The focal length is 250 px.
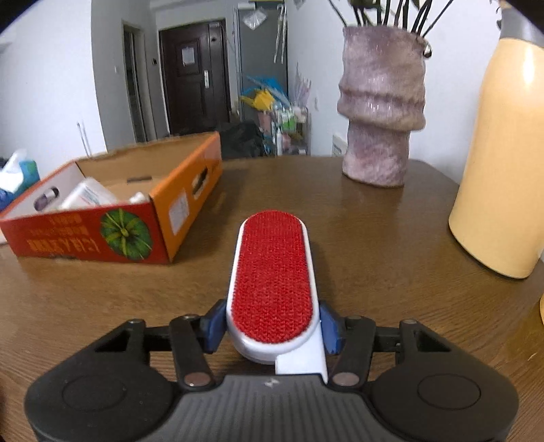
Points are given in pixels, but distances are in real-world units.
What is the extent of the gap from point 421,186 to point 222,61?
14.823ft

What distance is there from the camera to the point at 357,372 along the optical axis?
0.197 ft

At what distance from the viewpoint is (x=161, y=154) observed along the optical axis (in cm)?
38.1

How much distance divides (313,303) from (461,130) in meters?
0.559

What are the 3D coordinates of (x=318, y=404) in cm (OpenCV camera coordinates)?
(1.0, 3.6, 4.8)

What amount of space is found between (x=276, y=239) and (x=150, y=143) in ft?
1.101

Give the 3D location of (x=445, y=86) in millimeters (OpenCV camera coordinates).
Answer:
(411, -379, 405)

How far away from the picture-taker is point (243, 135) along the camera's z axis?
1.328 metres

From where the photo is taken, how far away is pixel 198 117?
4.032 m

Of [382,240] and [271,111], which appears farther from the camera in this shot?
[271,111]

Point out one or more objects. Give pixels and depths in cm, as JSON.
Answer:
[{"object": "red cardboard box", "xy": [85, 235], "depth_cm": 20.7}]

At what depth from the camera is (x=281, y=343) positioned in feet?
0.363

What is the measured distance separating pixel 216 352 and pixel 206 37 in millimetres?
4824

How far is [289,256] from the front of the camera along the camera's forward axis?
0.157 meters

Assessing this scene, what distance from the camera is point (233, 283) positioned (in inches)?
5.57

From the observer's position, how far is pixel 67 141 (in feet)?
6.286

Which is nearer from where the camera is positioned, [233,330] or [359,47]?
[233,330]

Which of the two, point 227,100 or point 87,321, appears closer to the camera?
point 87,321
